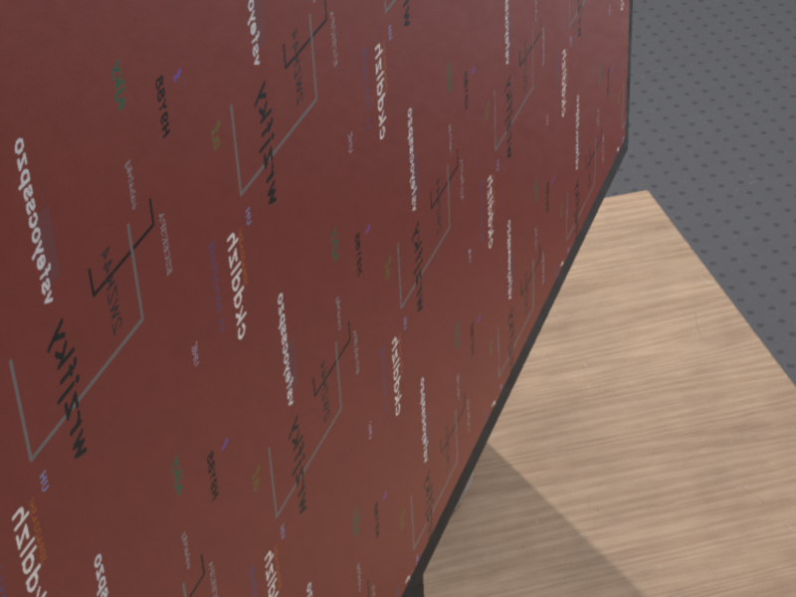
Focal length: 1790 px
Input: How much distance lies between the surface at (550, 305) and the surface at (466, 490), point to point? (Unit: centimetres)
Output: 16 centimeters
Input: please estimate depth for the surface at (473, 467)
(Unit: centimetres)
Output: 65 centimeters
Input: Give the depth of the surface at (550, 305) relative to the camera. (Unit: centimetres)
Output: 74 centimeters
Input: camera to the surface at (429, 590) longer than camera to the surface at (27, 544)? Write 1 for yes and 0 for no.
Output: 1
